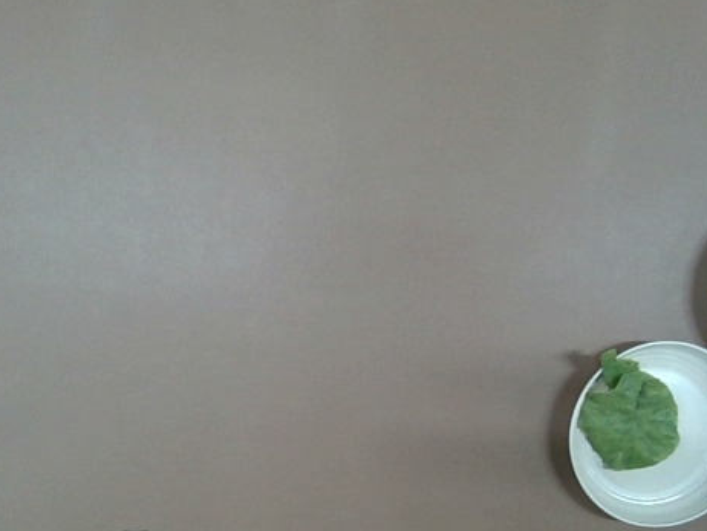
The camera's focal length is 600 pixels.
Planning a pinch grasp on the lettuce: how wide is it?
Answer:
around 108 mm
